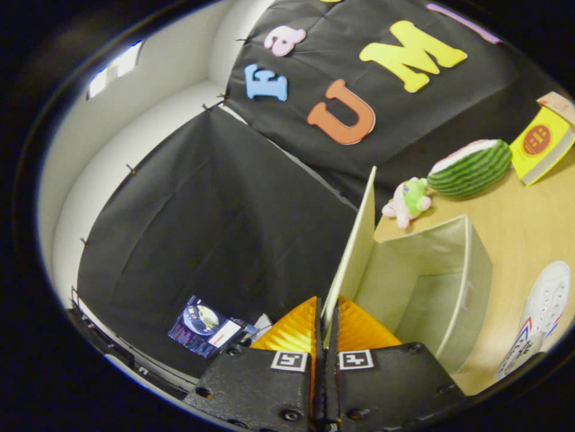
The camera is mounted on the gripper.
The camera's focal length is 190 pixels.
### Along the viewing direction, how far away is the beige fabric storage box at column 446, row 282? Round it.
The beige fabric storage box at column 446, row 282 sits about 0.28 metres away.

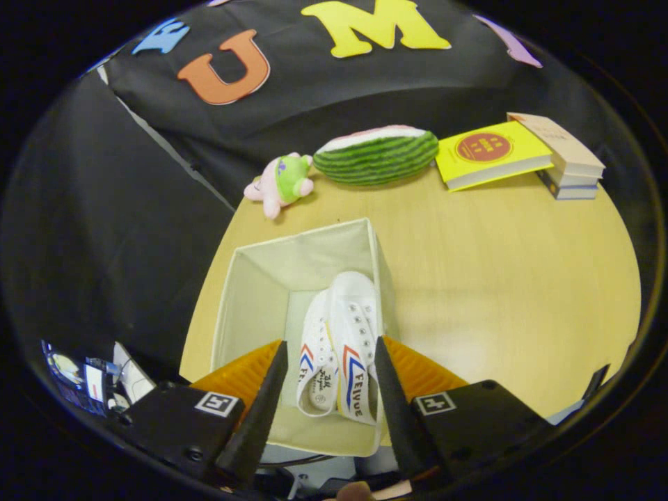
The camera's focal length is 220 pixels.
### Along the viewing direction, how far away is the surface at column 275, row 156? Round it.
The surface at column 275, row 156 sits about 0.72 metres away.

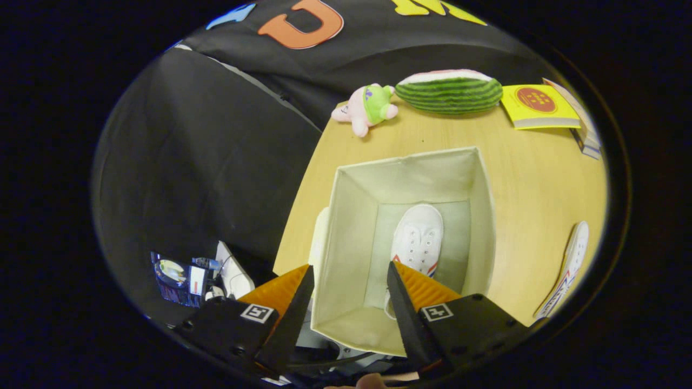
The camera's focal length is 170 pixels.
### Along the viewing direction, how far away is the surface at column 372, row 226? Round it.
The surface at column 372, row 226 sits about 0.33 metres away.

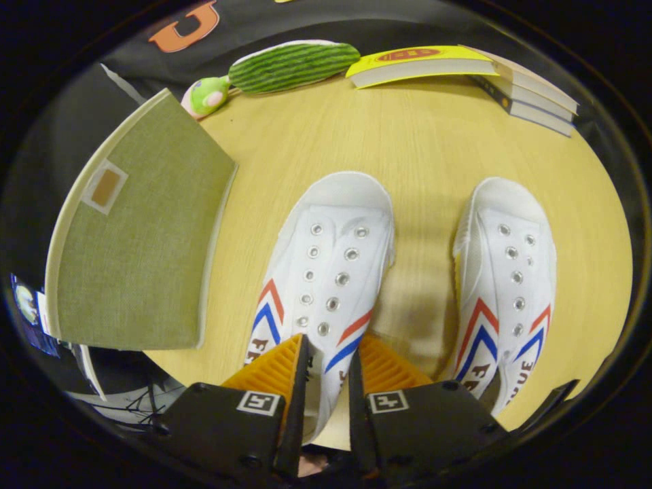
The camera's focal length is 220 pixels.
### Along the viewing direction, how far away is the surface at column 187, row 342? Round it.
The surface at column 187, row 342 sits about 0.16 metres away.

